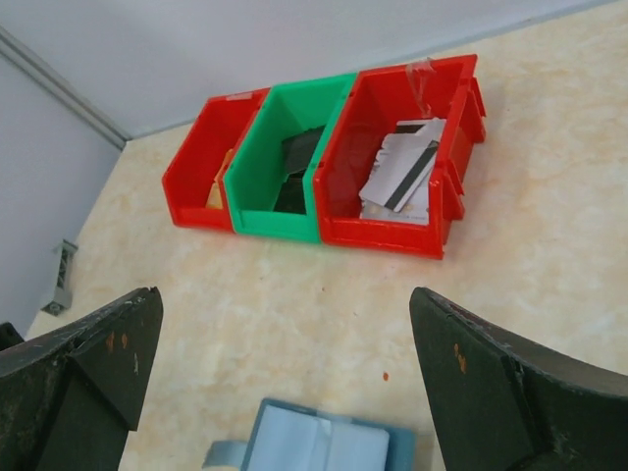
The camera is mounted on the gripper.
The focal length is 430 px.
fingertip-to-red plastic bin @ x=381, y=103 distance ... 36.3 cm
